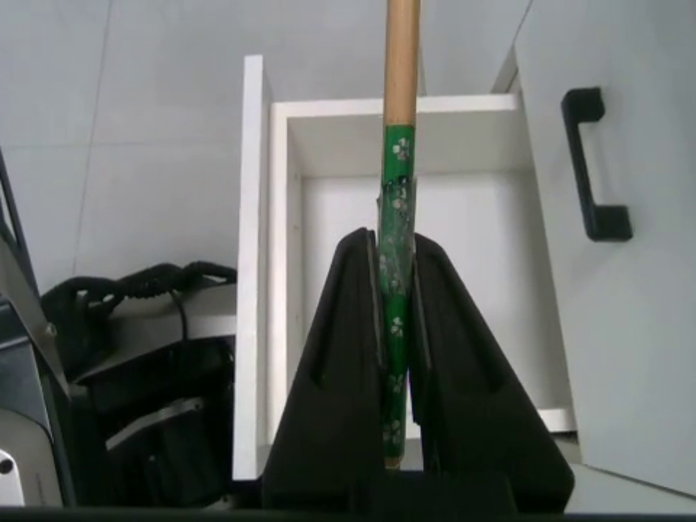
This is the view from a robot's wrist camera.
| camera-to-surface at column 131, row 193 distance (cm) | 106.0 |
| the surface at column 218, row 208 camera distance (cm) | 103.4 |
| the surface at column 168, row 208 depth from viewpoint (cm) | 104.3 |
| the surface at column 51, row 209 distance to camera (cm) | 106.4 |
| the surface at column 173, row 189 vs the surface at column 254, row 173 farther | surface at column 173, row 189 |
| measured depth of the surface at column 81, row 57 (cm) | 117.0 |
